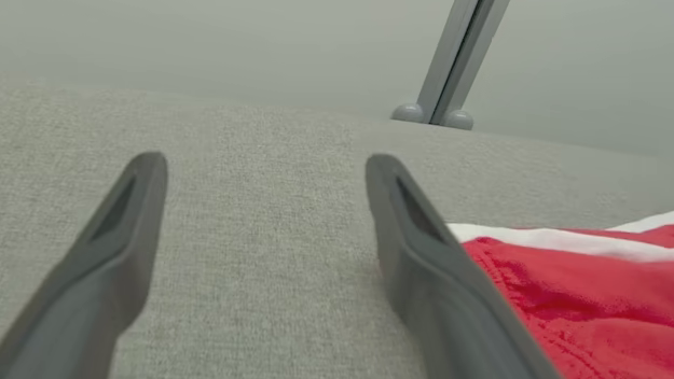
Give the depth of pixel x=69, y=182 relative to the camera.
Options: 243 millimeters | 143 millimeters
243 millimeters

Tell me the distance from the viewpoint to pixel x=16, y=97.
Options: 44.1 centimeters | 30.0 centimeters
30.0 centimeters

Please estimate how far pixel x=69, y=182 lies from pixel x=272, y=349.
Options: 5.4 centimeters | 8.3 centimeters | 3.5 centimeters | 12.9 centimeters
12.9 centimeters

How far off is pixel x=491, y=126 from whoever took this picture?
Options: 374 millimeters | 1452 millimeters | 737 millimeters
737 millimeters

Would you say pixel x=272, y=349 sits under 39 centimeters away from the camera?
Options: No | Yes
Yes

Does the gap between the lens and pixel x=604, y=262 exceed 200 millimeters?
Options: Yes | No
Yes

